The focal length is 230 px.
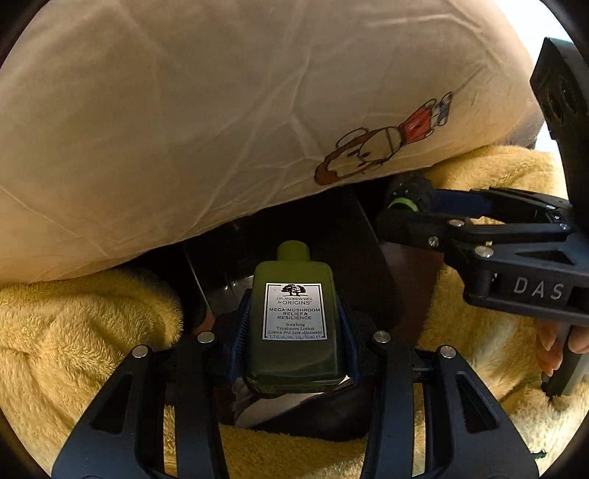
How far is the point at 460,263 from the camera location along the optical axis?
88 millimetres

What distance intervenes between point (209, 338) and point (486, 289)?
0.114 meters

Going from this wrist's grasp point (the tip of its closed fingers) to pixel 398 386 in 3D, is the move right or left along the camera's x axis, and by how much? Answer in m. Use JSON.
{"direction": "right", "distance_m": 0.031}

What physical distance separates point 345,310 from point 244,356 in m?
0.049

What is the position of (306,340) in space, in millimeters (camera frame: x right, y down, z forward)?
(5, 41, 84)

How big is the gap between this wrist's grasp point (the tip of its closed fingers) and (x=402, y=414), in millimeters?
94

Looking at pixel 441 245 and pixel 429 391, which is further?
pixel 441 245

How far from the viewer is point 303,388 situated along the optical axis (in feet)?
0.255

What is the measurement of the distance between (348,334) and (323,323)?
0.039ft

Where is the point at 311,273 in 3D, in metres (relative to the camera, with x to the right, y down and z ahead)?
(0.008, 0.017, 0.110)

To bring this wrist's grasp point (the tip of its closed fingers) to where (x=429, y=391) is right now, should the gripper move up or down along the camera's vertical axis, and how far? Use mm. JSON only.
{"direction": "down", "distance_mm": 22}

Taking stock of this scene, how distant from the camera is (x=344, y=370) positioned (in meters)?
0.077

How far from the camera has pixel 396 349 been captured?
0.068m

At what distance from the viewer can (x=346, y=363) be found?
0.079 m

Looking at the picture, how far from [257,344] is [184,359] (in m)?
0.030

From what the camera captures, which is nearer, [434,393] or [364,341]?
[434,393]

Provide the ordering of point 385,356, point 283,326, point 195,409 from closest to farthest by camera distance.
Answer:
point 195,409, point 385,356, point 283,326

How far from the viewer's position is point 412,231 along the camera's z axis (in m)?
0.112

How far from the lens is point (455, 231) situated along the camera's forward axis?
9.1 cm

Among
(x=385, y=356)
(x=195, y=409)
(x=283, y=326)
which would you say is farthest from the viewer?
(x=283, y=326)

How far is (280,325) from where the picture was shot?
0.089m

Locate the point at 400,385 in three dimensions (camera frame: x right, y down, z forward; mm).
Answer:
(32, 44, 52)

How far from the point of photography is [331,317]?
9.3cm

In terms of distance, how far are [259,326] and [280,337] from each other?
1.0 cm

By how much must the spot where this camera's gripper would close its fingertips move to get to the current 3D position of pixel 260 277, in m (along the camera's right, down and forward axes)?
(-0.017, -0.016, -0.023)

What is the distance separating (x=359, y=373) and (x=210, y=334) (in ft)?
0.183

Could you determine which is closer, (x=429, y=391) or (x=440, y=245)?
(x=429, y=391)
